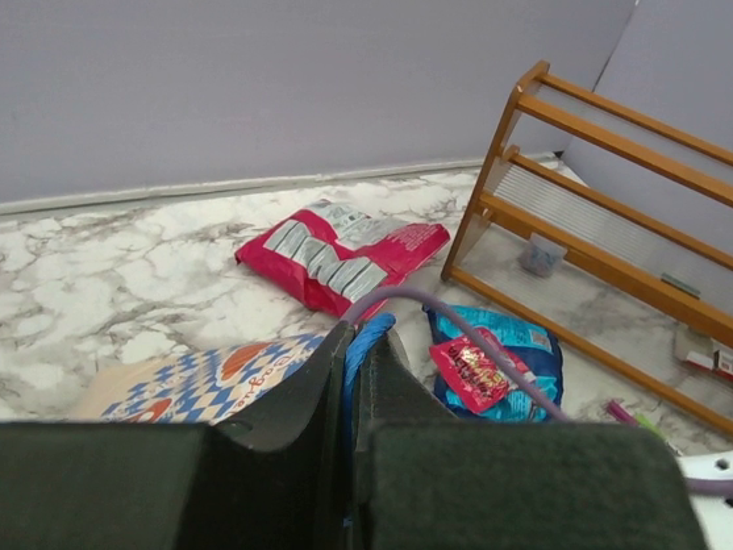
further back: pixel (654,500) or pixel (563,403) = Pixel (563,403)
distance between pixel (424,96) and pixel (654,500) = 88.9 centimeters
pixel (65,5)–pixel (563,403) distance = 74.6 centimeters
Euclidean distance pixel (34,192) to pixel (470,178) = 69.9 centimeters
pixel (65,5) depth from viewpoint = 57.8 centimeters
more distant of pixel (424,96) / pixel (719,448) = Pixel (424,96)
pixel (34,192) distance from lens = 72.0 centimeters
